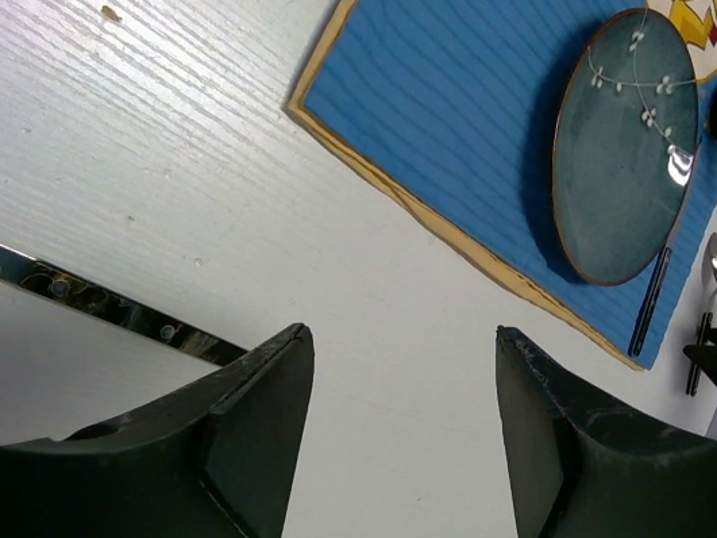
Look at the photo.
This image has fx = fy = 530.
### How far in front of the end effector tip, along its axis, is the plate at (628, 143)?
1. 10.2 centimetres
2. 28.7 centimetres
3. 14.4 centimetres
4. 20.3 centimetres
2

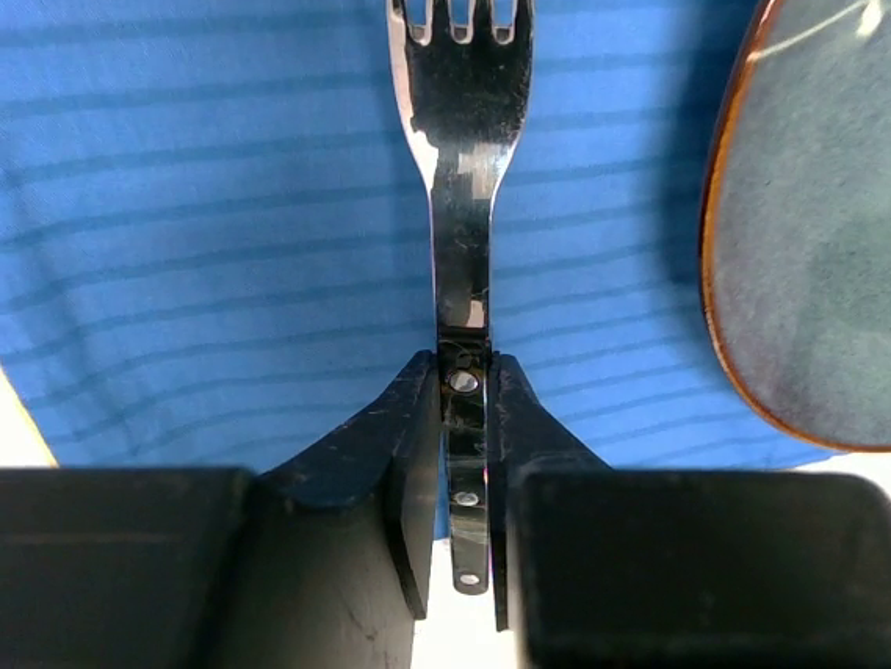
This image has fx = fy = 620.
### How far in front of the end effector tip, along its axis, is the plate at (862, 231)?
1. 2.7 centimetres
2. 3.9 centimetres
2

